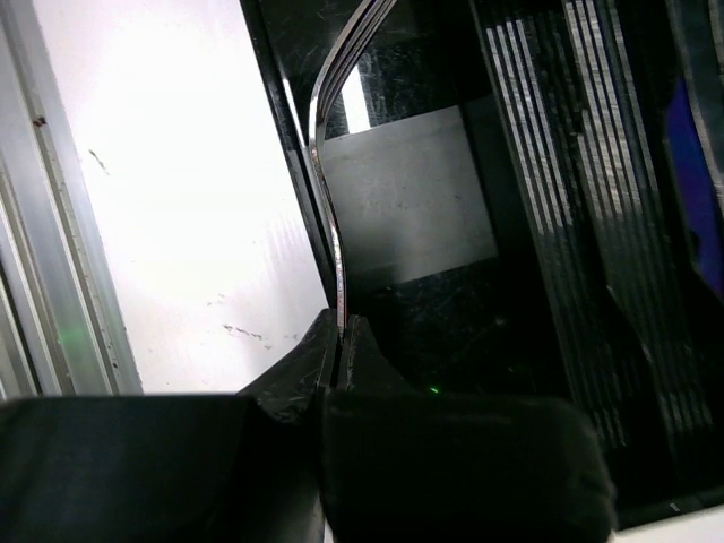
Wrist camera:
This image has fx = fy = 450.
I need to know if the spot at pixel (94, 274) is closer than 100 millimetres to the camera.
Options: No | Yes
No
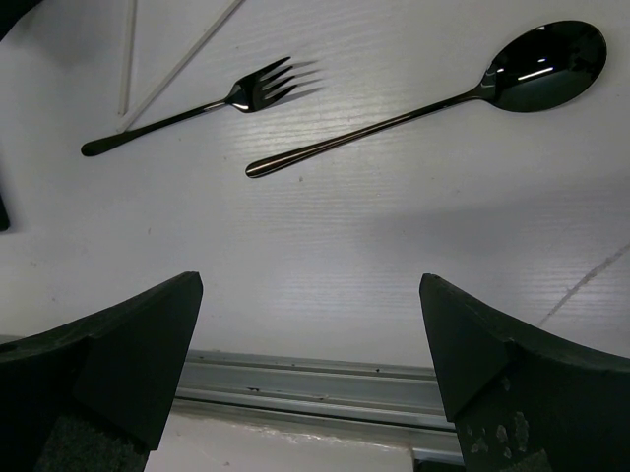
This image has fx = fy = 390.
I need to know if the spot at pixel (68, 78) is closer than 200 millimetres to the camera.
Options: No | Yes
No
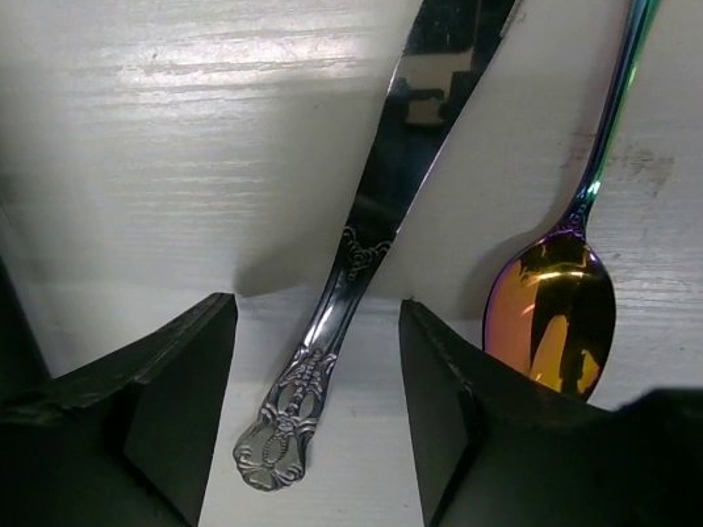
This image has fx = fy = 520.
I need to know if the spot at pixel (221, 238) is closer than 300 millimetres to the camera.
Options: Yes | No
Yes
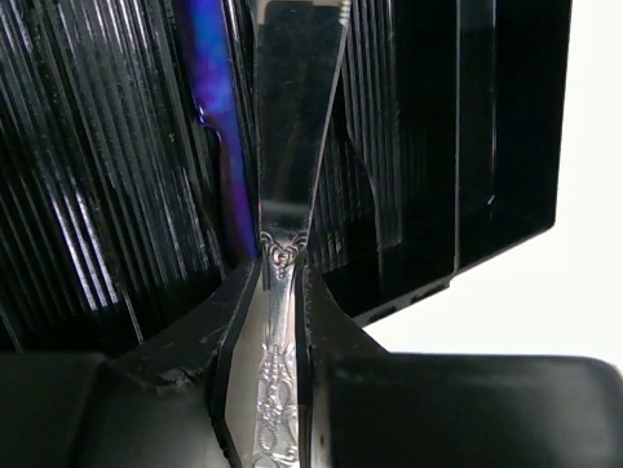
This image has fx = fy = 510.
I need to know if the spot at pixel (507, 36) is closer than 610 millimetres to the camera.
Options: Yes | No
Yes
